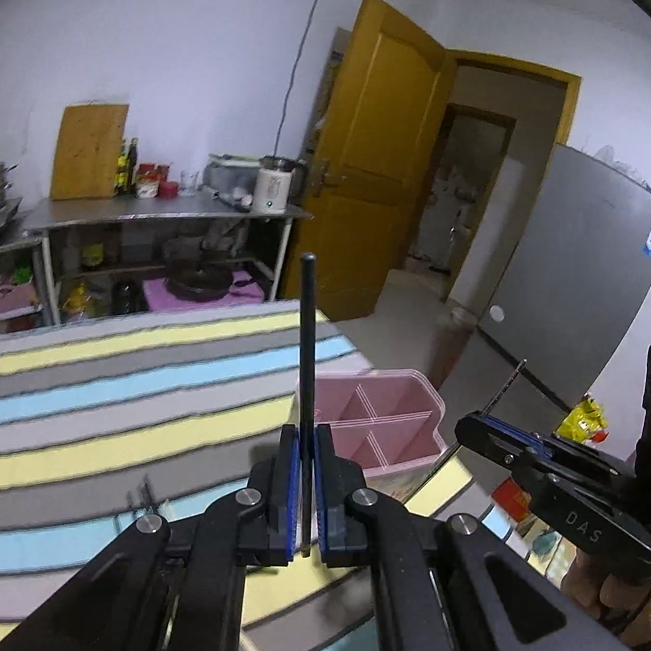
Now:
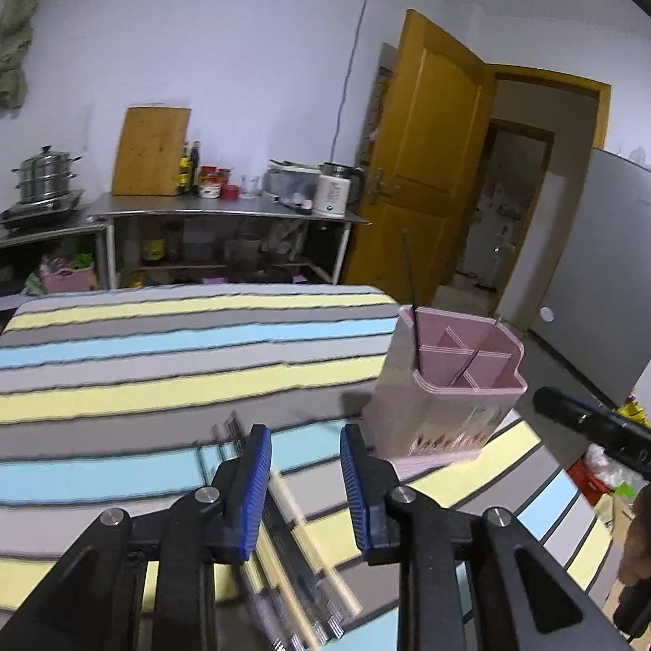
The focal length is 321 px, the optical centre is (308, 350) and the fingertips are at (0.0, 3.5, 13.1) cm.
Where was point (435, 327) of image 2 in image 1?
[339, 394]
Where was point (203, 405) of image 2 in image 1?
[118, 470]
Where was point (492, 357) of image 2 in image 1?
[406, 421]
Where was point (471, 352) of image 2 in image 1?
[379, 421]
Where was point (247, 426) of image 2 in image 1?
[157, 492]
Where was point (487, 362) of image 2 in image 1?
[399, 427]
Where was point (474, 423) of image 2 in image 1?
[385, 487]
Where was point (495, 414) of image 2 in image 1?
[408, 479]
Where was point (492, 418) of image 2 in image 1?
[405, 481]
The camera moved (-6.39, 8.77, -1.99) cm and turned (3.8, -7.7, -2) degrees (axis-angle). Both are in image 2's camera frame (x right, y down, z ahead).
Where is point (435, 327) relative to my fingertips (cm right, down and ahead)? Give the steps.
In image 1: (339, 394)
Lens distortion: small
With the camera's turn undone = (339, 394) rotated by (-3.8, 7.7, 2) degrees = (382, 419)
Disparity in y = 419 - 327 = 92 px
Pixels from centre = 419 - 350 = 69 px
Depth = (focal length * move down - pixels from centre * move ahead) / disparity = (321 * 8.77 - 69 * (-1.99)) / 92 = (2815.17 - (-137.31)) / 92 = 2952.48 / 92 = 32.1 cm
Right of the camera ~ 13.6 cm
Down from the camera ~ -2.5 cm
From the fingertips = (right, down, depth) - fingertips = (13.6, -2.5, 32.1) - (0.0, 3.5, 13.1) = (13.6, -6.0, 19.0) cm
Between the fingers? no
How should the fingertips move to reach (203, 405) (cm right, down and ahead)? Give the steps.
In image 1: (118, 470)
Lens distortion: too large to triangulate
Depth by eye ~ 33.2 cm
Right of the camera ~ -11.4 cm
Down from the camera ~ 6.0 cm
From the fingertips = (right, down, depth) - fingertips = (-11.4, 6.0, 33.2) - (0.0, 3.5, 13.1) = (-11.4, 2.5, 20.1) cm
Between the fingers? no
